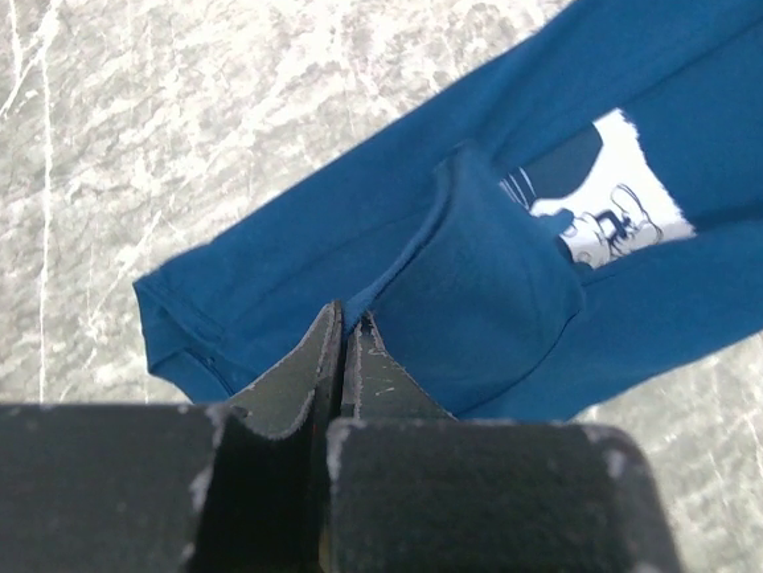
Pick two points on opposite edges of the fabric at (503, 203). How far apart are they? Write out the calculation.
Real size ≈ 23.3 cm
Edges: (435, 98), (623, 388)
Size in the image = sqrt((623 - 435)^2 + (388 - 98)^2) = 346 px
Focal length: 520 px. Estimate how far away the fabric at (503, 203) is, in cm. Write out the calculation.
Depth = focal length * real size / size in the image = 520 * 23.3 / 346 = 35.0 cm
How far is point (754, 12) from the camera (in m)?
0.353
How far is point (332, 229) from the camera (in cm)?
35.5
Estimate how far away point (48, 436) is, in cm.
3.3
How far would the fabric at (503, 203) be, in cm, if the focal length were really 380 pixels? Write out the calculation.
Depth = focal length * real size / size in the image = 380 * 23.3 / 346 = 25.6 cm
